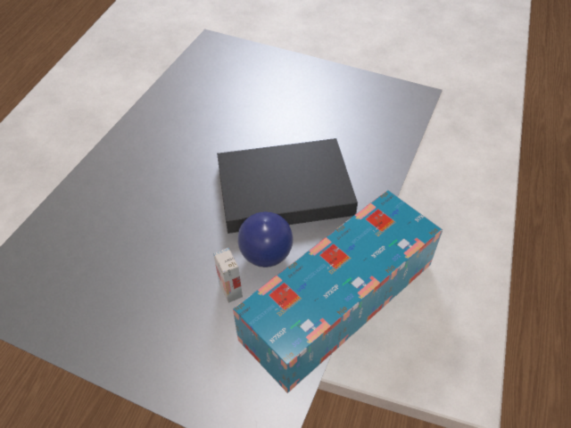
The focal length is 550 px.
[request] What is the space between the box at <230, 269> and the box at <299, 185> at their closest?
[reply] 68 mm
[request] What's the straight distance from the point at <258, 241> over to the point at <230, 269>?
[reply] 51 mm
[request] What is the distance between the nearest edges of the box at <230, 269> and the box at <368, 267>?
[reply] 39 mm
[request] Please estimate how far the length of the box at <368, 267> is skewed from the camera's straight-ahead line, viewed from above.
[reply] 48°
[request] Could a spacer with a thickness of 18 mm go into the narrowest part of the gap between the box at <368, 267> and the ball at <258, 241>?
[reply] yes
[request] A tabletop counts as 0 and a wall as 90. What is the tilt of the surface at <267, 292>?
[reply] 0°
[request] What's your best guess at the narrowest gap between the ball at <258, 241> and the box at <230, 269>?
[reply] 19 mm
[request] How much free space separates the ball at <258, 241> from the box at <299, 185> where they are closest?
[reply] 9 mm
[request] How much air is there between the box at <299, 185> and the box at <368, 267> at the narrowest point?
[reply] 33 mm
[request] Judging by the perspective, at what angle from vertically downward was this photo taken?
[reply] 39°
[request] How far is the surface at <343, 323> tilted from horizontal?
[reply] 90°
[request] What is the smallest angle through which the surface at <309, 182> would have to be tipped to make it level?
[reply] 0°
